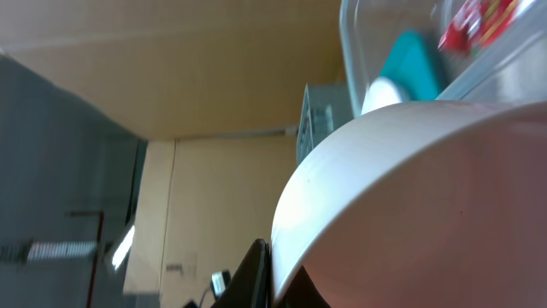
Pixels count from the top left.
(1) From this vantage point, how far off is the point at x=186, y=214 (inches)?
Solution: around 40.8 in
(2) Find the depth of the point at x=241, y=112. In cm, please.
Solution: around 95.6 cm
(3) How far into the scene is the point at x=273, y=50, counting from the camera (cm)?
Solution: around 67.5 cm
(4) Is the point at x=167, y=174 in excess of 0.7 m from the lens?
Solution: yep
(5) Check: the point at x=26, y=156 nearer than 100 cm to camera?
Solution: nope
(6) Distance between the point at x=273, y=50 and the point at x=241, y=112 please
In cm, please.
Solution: around 32.0 cm
